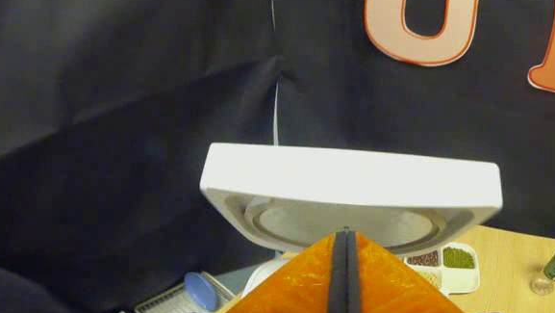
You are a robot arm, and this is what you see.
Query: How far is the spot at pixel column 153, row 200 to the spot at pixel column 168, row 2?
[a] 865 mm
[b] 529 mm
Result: b
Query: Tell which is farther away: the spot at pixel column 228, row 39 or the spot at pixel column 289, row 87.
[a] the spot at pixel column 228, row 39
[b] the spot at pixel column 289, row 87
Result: b
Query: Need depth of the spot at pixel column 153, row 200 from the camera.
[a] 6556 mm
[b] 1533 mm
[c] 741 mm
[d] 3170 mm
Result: c
